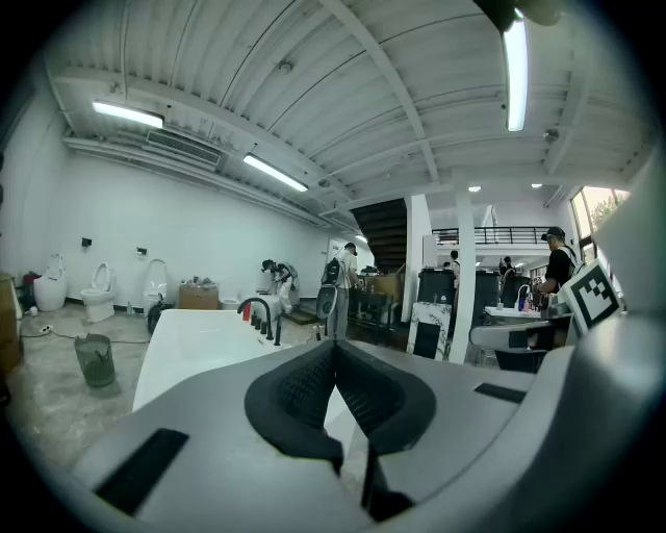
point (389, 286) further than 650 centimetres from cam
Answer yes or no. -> No.
